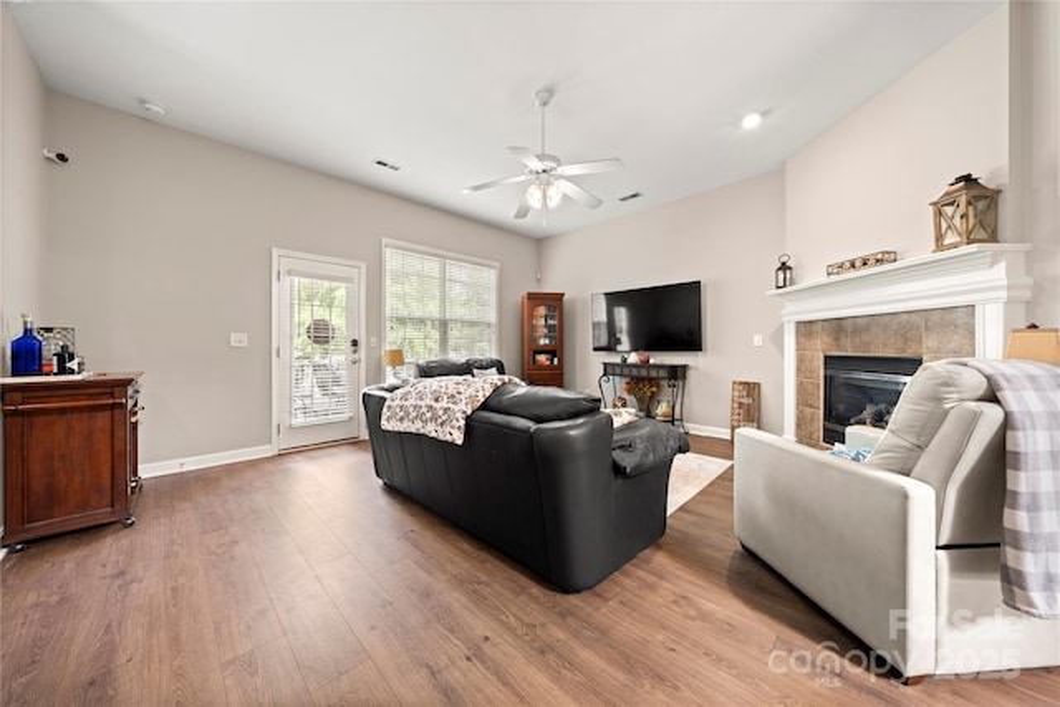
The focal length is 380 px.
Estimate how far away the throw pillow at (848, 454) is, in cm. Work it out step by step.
Opposite edges: (829, 450), (869, 455)
Actual size ≈ 18.4 cm
Size in the image = √((869 − 829)² + (455 − 450)²) = 40 px
Depth = focal length × actual size / size in the image = 380 × 18.4 / 40 = 174.8 cm
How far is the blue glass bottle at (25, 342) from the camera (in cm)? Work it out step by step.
Opposite edges: (26, 314), (27, 376)
Actual size ≈ 33.8 cm
Size in the image = √((27 − 26)² + (376 − 314)²) = 62 px
Depth = focal length × actual size / size in the image = 380 × 33.8 / 62 = 207.2 cm
